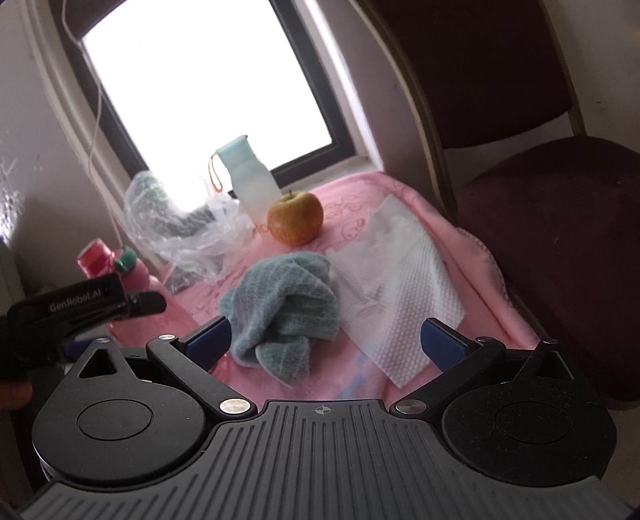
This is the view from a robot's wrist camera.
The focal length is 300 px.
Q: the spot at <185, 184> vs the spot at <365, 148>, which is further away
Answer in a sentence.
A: In terms of distance to the camera, between the spot at <185, 184> and the spot at <365, 148> the larger belongs to the spot at <365, 148>.
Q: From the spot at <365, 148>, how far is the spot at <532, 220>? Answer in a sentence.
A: Measured in 3D, the distance from the spot at <365, 148> to the spot at <532, 220> is 371 mm.
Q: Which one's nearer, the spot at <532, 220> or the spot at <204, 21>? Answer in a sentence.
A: In the depth comparison of the spot at <532, 220> and the spot at <204, 21>, the closer one is the spot at <532, 220>.
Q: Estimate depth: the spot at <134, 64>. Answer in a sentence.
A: From the viewpoint of this photo, the spot at <134, 64> is 431 mm away.
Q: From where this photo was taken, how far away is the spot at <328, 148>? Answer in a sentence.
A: The z-distance from the camera to the spot at <328, 148> is 589 mm.
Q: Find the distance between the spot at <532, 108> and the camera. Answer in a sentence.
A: Measured from the camera, the spot at <532, 108> is 327 mm away.
